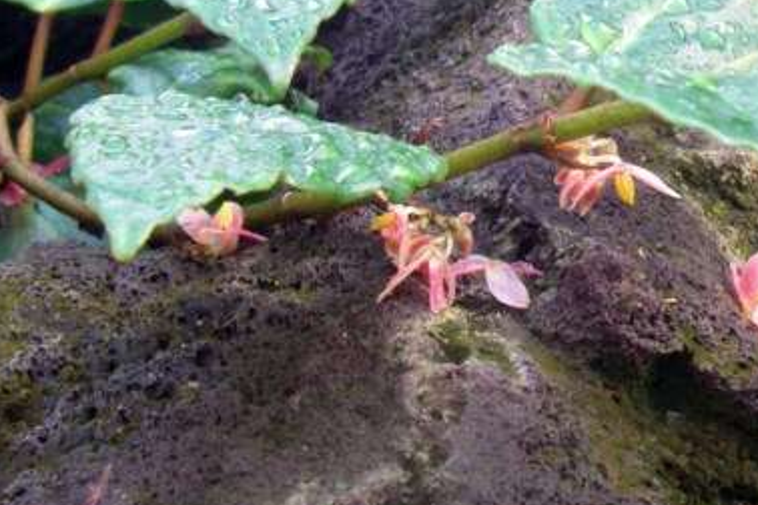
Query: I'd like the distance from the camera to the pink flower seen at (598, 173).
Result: 61.0 centimeters
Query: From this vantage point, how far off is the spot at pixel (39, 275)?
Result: 61.2 centimeters
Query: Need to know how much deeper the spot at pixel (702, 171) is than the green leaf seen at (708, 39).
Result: 11.1 centimeters
